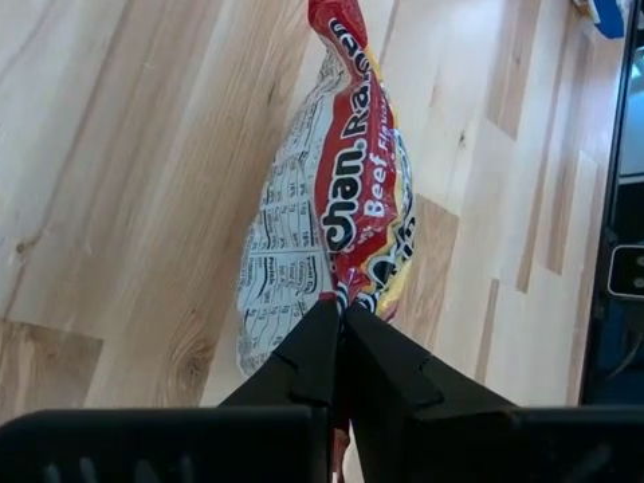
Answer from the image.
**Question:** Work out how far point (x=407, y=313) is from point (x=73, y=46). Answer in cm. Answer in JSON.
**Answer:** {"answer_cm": 20}

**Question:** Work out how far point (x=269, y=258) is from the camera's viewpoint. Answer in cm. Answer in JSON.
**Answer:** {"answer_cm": 13}

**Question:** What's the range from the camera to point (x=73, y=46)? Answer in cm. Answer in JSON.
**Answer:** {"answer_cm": 15}

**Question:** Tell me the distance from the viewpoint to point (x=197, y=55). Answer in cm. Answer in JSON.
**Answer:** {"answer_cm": 18}

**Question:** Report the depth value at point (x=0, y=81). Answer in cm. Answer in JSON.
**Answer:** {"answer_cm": 14}

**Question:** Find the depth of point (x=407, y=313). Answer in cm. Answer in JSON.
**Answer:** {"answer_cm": 25}

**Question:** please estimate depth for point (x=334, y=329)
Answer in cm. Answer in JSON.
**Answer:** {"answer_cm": 9}

